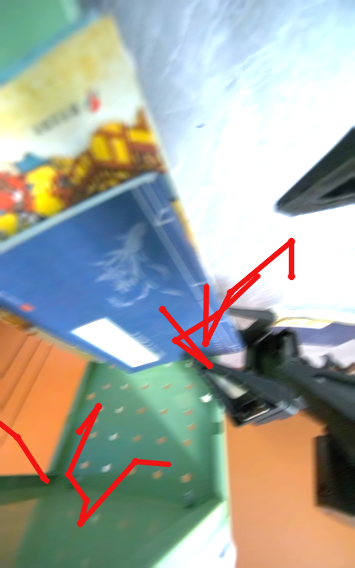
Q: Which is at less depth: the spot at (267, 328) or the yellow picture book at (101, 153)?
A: yellow picture book at (101, 153)
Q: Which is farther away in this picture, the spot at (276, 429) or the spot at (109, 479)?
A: spot at (276, 429)
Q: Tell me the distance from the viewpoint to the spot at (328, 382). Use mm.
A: 81
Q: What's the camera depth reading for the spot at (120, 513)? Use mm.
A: 196
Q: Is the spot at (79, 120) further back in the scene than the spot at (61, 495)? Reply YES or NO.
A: NO
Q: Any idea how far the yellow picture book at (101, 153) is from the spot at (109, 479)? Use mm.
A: 319
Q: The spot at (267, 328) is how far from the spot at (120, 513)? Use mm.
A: 250
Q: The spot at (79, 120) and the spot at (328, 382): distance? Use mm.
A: 143
